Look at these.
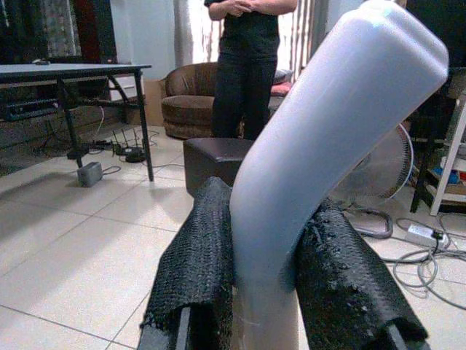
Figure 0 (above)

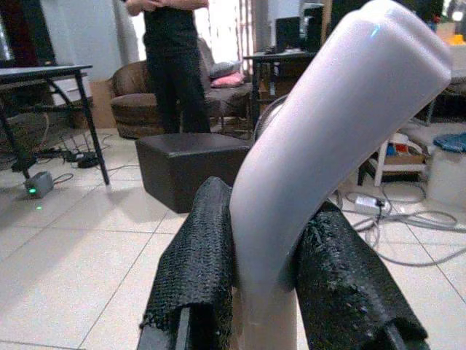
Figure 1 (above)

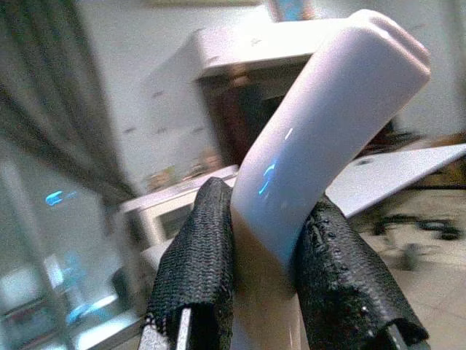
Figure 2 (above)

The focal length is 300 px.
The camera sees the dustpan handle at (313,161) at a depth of 2.7 in.
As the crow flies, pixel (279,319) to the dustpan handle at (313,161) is 1.8 in.
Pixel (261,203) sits 2.8 in from the camera.
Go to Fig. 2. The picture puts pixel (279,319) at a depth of 3.3 in.
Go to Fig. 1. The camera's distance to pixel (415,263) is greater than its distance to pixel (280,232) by 34.7 in.
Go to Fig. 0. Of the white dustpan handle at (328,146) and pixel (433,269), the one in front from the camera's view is the white dustpan handle at (328,146).
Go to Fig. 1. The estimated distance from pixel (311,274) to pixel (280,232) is 0.4 in.
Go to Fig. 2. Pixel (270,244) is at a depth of 2.9 in.
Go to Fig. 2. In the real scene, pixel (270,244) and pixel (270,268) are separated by 0.3 in, point to point.
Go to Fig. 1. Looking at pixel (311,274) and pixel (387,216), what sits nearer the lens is pixel (311,274).
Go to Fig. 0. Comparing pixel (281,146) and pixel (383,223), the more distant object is pixel (383,223).
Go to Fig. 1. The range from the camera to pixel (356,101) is 2.4 in.
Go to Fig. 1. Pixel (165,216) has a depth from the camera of 50.3 in.
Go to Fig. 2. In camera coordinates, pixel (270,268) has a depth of 3.0 in.
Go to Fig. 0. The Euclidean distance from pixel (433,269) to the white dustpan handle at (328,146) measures 46.6 in.
